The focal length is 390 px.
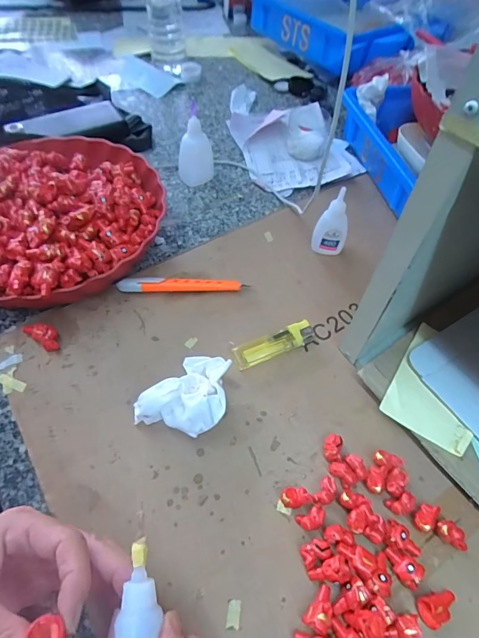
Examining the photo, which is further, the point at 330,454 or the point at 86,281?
the point at 86,281

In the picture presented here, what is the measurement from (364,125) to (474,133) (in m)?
0.40

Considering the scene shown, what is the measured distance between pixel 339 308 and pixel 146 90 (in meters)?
0.51

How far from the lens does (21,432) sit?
32.3cm

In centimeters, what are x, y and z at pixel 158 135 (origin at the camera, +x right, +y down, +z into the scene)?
(-11.9, -26.8, 57.4)

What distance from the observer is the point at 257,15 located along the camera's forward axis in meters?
0.70

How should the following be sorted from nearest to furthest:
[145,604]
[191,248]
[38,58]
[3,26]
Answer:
1. [145,604]
2. [191,248]
3. [38,58]
4. [3,26]

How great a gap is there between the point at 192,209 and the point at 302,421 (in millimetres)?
294

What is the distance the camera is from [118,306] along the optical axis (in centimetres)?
39.0

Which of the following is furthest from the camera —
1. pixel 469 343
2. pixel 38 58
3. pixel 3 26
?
pixel 3 26

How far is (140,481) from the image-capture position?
30.0 cm

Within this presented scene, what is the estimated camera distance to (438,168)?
0.20 metres

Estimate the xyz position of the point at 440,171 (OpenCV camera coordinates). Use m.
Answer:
(0.104, -0.076, 0.204)

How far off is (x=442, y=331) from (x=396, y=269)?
135 mm

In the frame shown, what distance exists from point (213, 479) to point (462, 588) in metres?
0.18

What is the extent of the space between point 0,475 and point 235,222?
346 millimetres

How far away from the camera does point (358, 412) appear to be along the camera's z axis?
335 mm

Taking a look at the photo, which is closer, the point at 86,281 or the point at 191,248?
the point at 86,281

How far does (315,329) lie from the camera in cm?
38.3

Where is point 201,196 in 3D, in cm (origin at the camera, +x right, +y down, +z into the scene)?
(-4.8, -15.7, 50.2)

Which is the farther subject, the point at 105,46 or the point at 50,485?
the point at 105,46

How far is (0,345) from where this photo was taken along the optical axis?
0.36 metres

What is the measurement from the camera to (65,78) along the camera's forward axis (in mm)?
662
